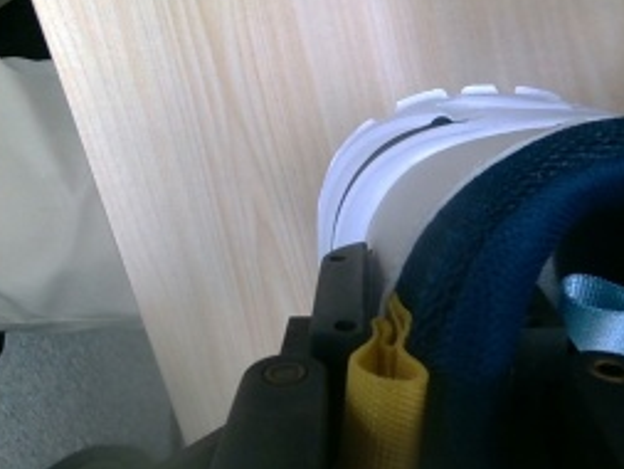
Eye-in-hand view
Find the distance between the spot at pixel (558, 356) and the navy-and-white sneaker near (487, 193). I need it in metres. ~0.026 meters
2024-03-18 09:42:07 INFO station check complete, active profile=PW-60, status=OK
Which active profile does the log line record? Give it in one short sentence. The active profile is PW-60.
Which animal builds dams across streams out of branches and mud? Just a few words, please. The beaver
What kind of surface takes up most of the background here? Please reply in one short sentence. It is a pale surface with a wood grain.
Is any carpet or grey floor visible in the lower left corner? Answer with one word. Yes
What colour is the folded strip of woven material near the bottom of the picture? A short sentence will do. The woven strip is yellow.
